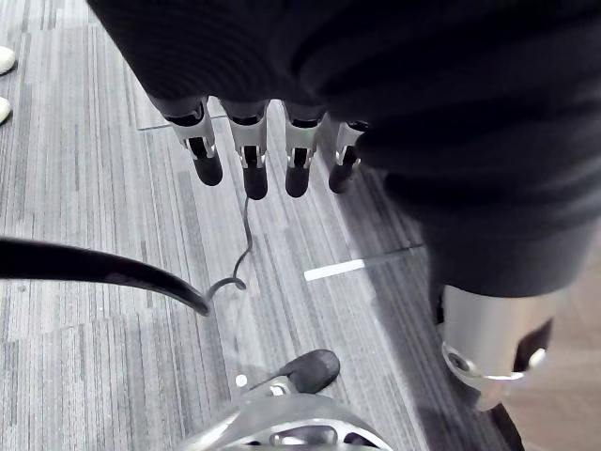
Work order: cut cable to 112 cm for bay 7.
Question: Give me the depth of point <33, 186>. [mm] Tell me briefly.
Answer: 637 mm, roughly.

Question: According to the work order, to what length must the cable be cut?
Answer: The cable must be cut to 112 cm.

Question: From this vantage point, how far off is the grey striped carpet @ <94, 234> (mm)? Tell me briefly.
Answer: 607 mm, roughly.

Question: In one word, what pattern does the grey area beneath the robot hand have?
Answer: Striped

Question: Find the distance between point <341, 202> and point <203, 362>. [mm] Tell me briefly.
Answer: Estimated: 445 mm.

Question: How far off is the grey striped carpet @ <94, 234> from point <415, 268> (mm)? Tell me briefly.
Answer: Around 698 mm.

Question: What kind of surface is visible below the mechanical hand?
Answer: The surface below the hand is a grey floor that appears to be carpeted.

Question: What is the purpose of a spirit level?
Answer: A spirit level is used to check whether a surface is perfectly horizontal or vertical.

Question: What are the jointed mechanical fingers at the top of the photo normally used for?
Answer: Gripping and holding objects

